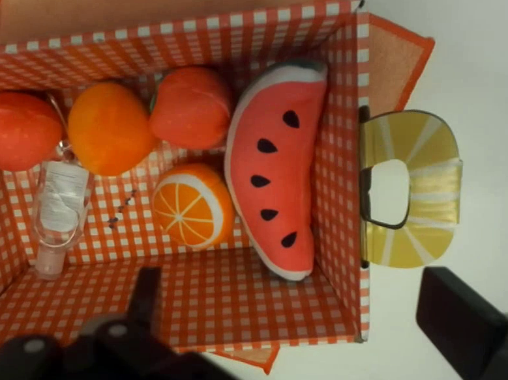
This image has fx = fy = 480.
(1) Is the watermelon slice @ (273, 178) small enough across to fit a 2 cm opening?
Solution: No
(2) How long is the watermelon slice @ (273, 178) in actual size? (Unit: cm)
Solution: My estimate is 11.6 cm.
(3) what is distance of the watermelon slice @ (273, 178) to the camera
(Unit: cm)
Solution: Estimated at 26.1 cm.
